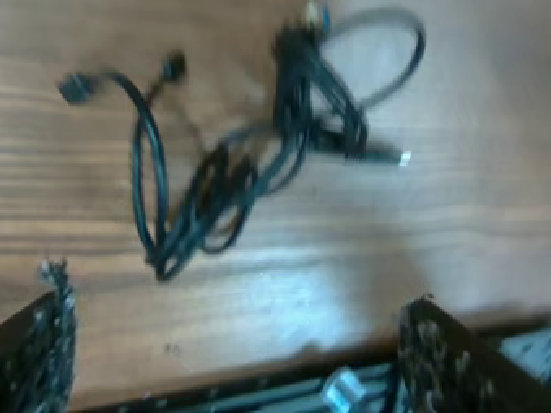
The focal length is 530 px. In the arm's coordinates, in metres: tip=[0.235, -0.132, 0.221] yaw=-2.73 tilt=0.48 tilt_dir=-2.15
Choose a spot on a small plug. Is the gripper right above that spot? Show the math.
Small plug: at (77, 86)
Going straight down, the gripper lands at: (82, 117)
Error right in the image ≈ -0.003 m
Error up in the image ≈ 0.019 m
Image right, in the arm's axes = (cos(yaw), sin(yaw)) = (cos(-2.73), sin(-2.73)) = (-0.916, -0.400)
Image up, in the arm's axes = (-sin(yaw), cos(yaw)) = (0.400, -0.916)
Move = error right × image right + error up × image up = -0.003 × (-0.916, -0.400) + 0.019 × (0.400, -0.916) = (0.010, -0.016) m
Goal = tip + move = (0.235, -0.132) + (0.010, -0.016) = (0.245, -0.148) m
Distance to move = √(0.010² + (-0.016)²) = 0.019 m
Lined up (within 0.02 m)? 0.019 < 0.02, so yes
